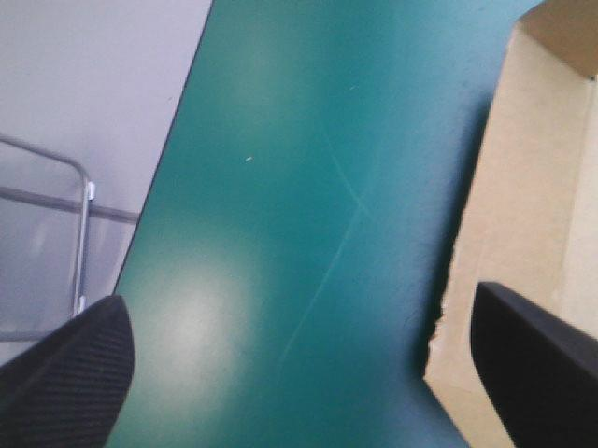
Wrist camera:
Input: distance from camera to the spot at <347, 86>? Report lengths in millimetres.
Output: 426 millimetres
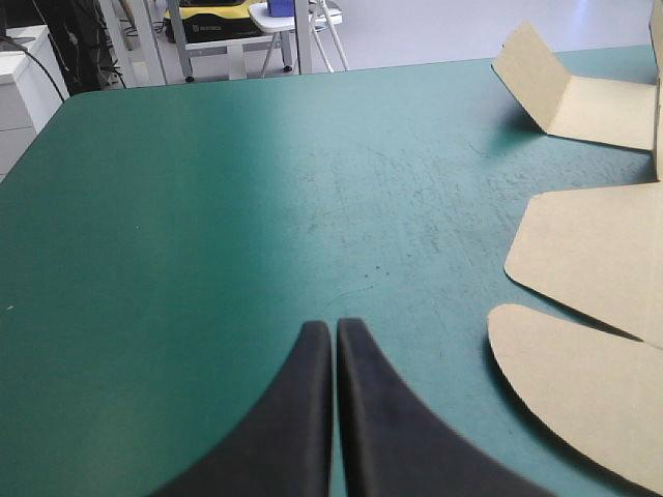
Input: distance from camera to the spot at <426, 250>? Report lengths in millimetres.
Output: 416 millimetres
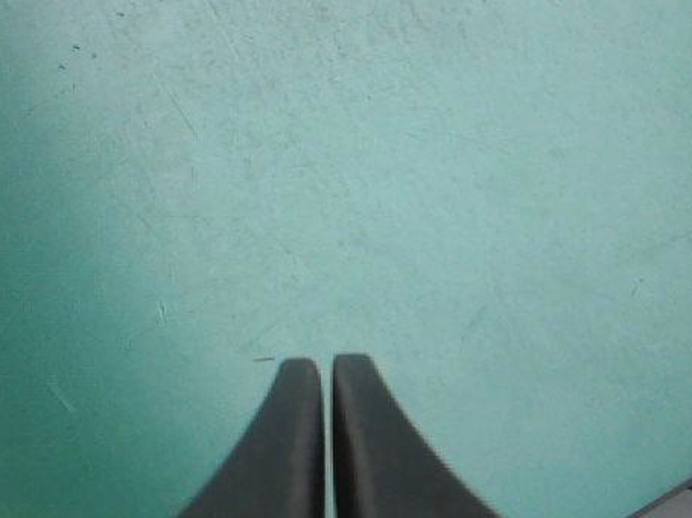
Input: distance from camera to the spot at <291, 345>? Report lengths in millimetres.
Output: 338 millimetres
